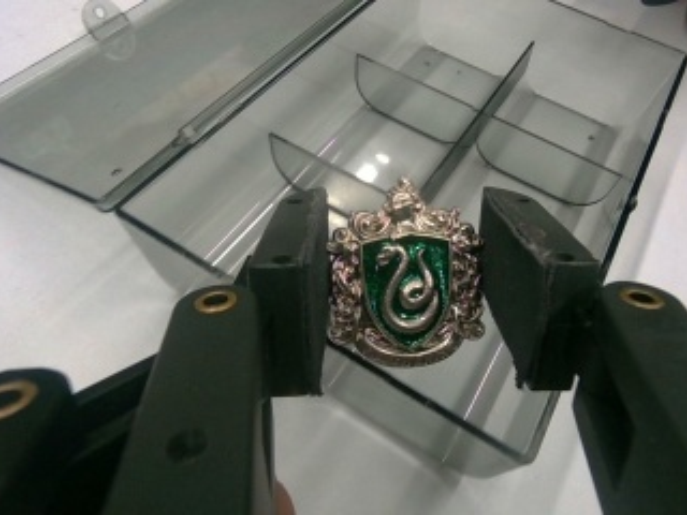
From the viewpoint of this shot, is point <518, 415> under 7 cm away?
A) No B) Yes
A)
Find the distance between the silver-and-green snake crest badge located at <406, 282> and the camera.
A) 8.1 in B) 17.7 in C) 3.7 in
C)
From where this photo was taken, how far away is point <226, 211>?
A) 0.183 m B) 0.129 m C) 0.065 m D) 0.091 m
A)
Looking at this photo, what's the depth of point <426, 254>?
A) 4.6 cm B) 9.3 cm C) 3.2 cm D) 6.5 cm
B)
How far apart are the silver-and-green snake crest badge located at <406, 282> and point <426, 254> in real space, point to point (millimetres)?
7 mm
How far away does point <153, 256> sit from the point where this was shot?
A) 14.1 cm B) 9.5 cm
A)
